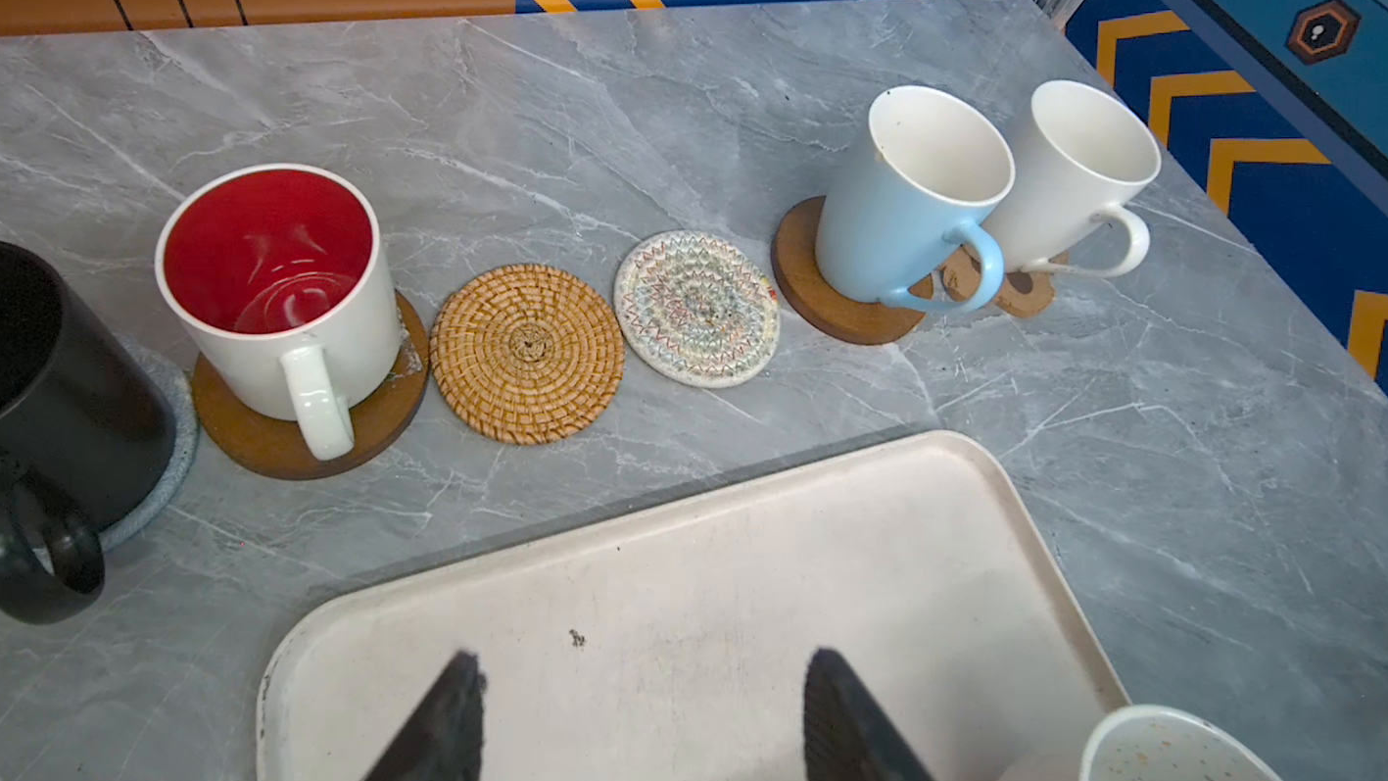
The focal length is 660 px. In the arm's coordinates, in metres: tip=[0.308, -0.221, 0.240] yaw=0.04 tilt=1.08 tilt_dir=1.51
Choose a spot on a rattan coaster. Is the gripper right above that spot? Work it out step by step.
Rattan coaster: at (529, 343)
Where the gripper would land: (533, 767)
Gap right in the picture ~ -0.020 m
Gap up in the picture ~ 0.189 m
Picture right, in the arm's axes = (cos(yaw), sin(yaw)) = (cos(0.04), sin(0.04)) = (0.999, 0.040)
Picture up, in the arm's axes = (-sin(yaw), cos(yaw)) = (-0.040, 0.999)
Move = gap right * picture right + gap up * picture up = -0.020 * (0.999, 0.040) + 0.189 * (-0.040, 0.999) = (-0.028, 0.188) m
Target = tip + move = (0.308, -0.221) + (-0.028, 0.188) = (0.280, -0.033) m
Length of the move = sqrt((-0.028)**2 + 0.188**2) = 0.190 m
Lined up (within 0.02 m)? 0.190 >= 0.02, so no
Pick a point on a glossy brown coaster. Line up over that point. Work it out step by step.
Glossy brown coaster: at (262, 441)
Where the gripper would land: (533, 767)
Gap right in the picture ~ -0.139 m
Gap up in the picture ~ 0.122 m
Picture right, in the arm's axes = (cos(yaw), sin(yaw)) = (cos(0.04), sin(0.04)) = (0.999, 0.040)
Picture up, in the arm's axes = (-sin(yaw), cos(yaw)) = (-0.040, 0.999)
Move = gap right * picture right + gap up * picture up = -0.139 * (0.999, 0.040) + 0.122 * (-0.040, 0.999) = (-0.144, 0.116) m
Target = tip + move = (0.308, -0.221) + (-0.144, 0.116) = (0.164, -0.105) m
Length of the move = sqrt((-0.144)**2 + 0.116**2) = 0.185 m
Lined up before moving (within 0.02 m)? 0.185 >= 0.02, so no
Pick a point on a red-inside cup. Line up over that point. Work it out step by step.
Red-inside cup: at (268, 249)
Where the gripper would land: (533, 767)
Gap right in the picture ~ -0.145 m
Gap up in the picture ~ 0.191 m
Picture right, in the arm's axes = (cos(yaw), sin(yaw)) = (cos(0.04), sin(0.04)) = (0.999, 0.040)
Picture up, in the arm's axes = (-sin(yaw), cos(yaw)) = (-0.040, 0.999)
Move = gap right * picture right + gap up * picture up = -0.145 * (0.999, 0.040) + 0.191 * (-0.040, 0.999) = (-0.152, 0.185) m
Target = tip + move = (0.308, -0.221) + (-0.152, 0.185) = (0.156, -0.036) m
Length of the move = sqrt((-0.152)**2 + 0.185**2) = 0.239 m
Lined up before moving (within 0.02 m)? 0.239 >= 0.02, so no
